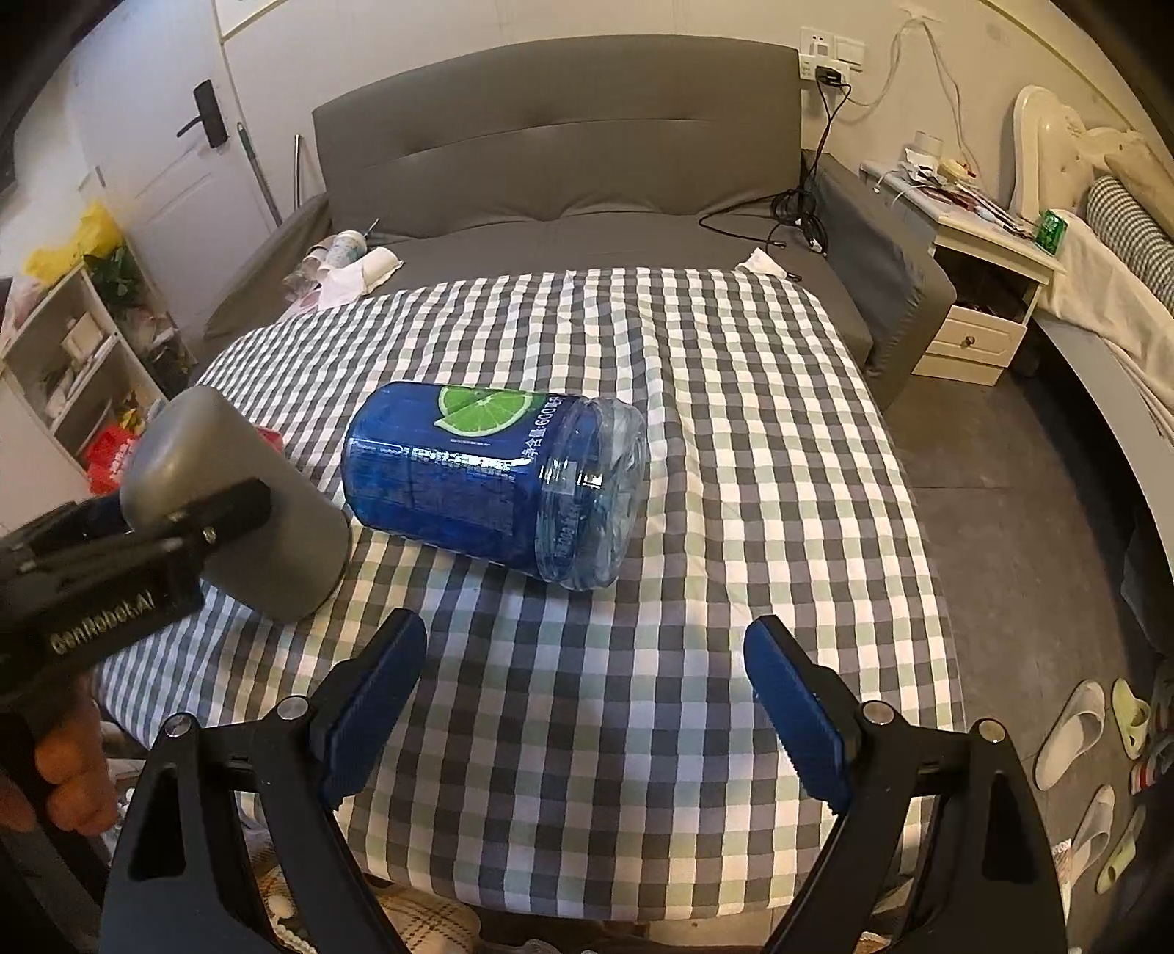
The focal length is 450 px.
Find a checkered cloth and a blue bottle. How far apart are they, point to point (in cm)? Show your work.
Checkered cloth: pixel (585, 756), depth ~ 14.2 cm
Blue bottle: pixel (523, 481), depth ~ 13.6 cm
Difference across the image ~ 9.9 cm
Depth difference = 14.2 - 13.6 = 0.6 cm
Straight-line distance = sqrt(difference across the image**2 + depth difference**2) = sqrt(9.9**2 + 0.6**2) = 9.9 cm
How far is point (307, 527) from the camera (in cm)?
16.7
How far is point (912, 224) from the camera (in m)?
0.663
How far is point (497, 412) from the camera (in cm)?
15.3
